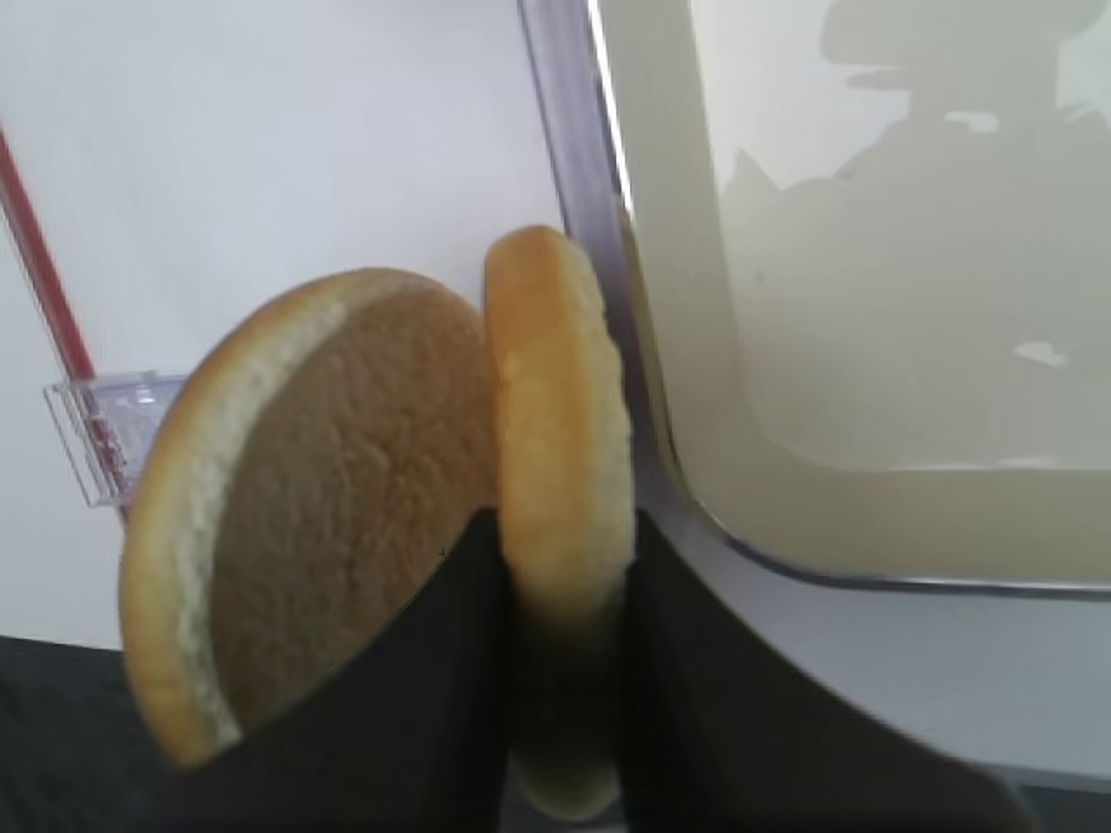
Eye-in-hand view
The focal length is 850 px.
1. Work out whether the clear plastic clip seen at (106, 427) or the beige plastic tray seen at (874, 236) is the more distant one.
clear plastic clip
